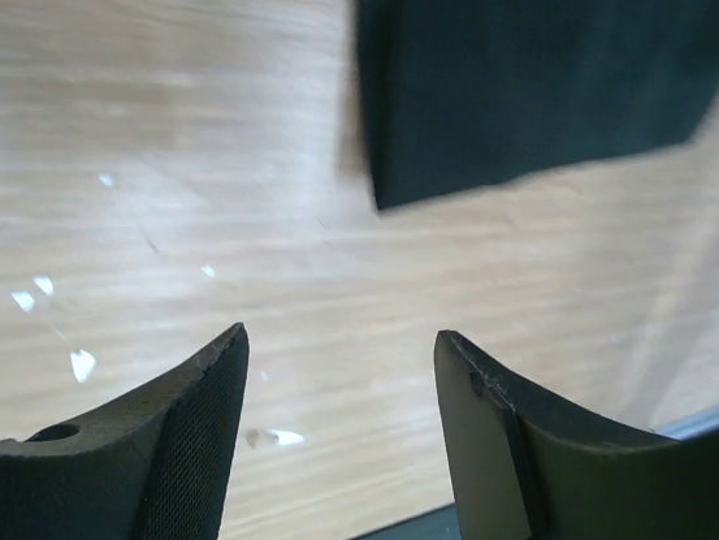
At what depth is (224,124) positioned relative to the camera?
0.203 meters

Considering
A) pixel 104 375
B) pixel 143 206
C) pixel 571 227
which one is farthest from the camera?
pixel 571 227

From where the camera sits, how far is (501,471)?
8.6cm

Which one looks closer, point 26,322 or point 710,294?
point 26,322

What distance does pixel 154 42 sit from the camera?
17.8 centimetres

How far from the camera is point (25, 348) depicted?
8.41 inches

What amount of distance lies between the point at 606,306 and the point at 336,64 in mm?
303

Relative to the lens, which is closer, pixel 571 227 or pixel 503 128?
pixel 503 128

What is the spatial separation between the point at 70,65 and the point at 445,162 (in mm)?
162

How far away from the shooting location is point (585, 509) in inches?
2.27

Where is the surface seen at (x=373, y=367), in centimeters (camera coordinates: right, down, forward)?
(0.9, 6.1, 31.8)

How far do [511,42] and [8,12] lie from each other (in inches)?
7.66

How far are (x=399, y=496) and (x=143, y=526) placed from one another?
1.252ft

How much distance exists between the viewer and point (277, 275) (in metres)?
0.251

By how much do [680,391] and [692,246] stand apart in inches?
9.19

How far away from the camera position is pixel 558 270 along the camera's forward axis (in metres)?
0.349

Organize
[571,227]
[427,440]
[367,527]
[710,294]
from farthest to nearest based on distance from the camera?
1. [710,294]
2. [367,527]
3. [427,440]
4. [571,227]

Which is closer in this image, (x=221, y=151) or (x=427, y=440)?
(x=221, y=151)

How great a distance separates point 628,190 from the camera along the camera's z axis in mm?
339

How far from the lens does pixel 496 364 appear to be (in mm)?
108

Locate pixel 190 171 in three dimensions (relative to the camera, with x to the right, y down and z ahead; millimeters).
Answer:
(-69, -40, 206)

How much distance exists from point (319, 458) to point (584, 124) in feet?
0.862

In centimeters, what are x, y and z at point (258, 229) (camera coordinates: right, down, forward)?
(-4.6, -1.8, 23.3)
